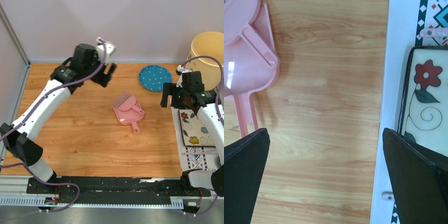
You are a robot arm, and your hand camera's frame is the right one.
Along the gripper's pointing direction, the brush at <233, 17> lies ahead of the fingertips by 22.9 centimeters.
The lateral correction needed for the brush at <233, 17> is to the left.
